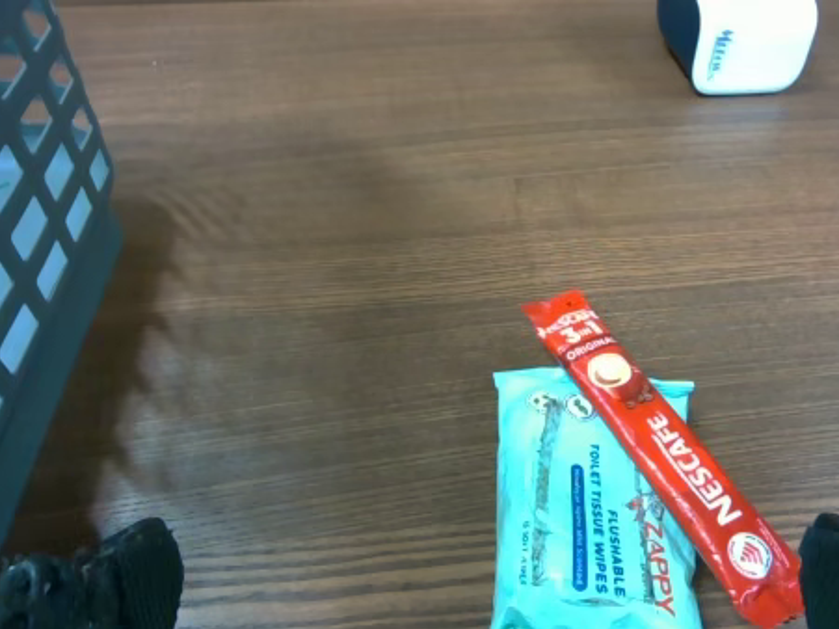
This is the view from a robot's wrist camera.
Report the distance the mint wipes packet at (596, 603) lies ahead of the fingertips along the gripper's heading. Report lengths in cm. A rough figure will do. Around 6 cm to go.
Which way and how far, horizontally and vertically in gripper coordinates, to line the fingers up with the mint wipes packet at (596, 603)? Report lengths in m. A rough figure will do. To line the gripper up with the mint wipes packet at (596, 603) in its own frame, it should move 0.03 m to the right and 0.09 m down.
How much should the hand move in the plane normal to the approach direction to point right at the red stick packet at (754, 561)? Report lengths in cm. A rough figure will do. Aligning the claw with the red stick packet at (754, 561) in the gripper frame takes 9 cm to the right and 8 cm down.
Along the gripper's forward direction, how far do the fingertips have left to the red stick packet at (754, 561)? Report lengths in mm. 75 mm in the pointing direction.
